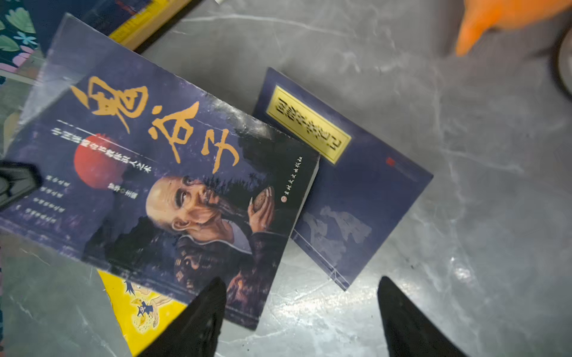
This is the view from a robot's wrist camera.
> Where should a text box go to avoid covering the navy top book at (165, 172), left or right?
right
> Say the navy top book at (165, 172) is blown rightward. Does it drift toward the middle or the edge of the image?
the middle
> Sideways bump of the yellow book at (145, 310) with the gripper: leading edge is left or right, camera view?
left
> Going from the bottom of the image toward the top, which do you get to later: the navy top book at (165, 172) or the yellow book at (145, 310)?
the navy top book
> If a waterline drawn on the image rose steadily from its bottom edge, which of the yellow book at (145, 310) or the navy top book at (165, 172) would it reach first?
the yellow book
